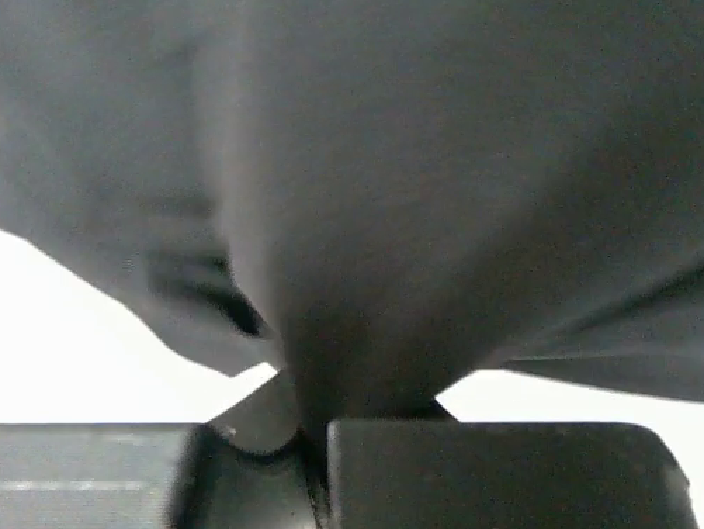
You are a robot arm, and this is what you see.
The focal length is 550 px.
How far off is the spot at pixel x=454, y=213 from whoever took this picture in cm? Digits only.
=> 12.8
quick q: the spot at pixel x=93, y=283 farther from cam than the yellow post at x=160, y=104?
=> not in the image
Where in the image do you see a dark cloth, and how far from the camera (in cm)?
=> x=471, y=154, 12.5 cm
